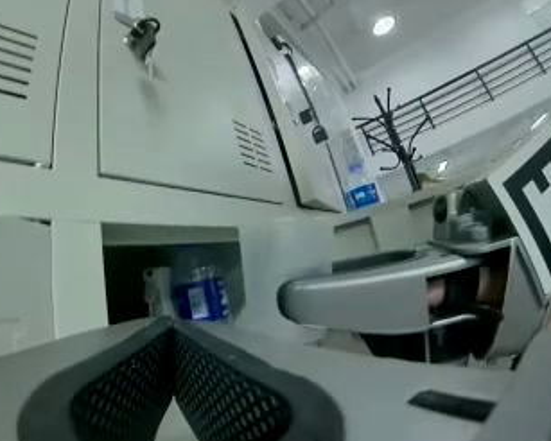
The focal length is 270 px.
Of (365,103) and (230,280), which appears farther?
(365,103)

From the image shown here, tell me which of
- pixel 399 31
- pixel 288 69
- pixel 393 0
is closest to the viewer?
pixel 288 69

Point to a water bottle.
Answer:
[203, 293]

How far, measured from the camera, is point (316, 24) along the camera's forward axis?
159.71 inches

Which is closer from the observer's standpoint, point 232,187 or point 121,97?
point 121,97

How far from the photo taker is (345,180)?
0.685m

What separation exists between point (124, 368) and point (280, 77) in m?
0.522

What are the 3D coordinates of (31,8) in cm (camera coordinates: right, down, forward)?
(-16.2, -15.4, 10.3)

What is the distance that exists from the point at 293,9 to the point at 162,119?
4709 millimetres

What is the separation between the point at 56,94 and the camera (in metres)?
0.119

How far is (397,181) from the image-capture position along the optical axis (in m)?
5.462

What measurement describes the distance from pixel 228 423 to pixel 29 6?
0.883 feet

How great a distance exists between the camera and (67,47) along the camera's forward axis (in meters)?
0.129

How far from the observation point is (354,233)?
0.337 meters

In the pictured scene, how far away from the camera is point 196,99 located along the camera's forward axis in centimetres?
25.3

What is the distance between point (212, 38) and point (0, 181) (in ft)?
1.177

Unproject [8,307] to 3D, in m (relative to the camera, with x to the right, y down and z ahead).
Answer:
(-0.103, 0.042, 0.074)

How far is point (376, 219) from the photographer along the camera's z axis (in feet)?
1.062
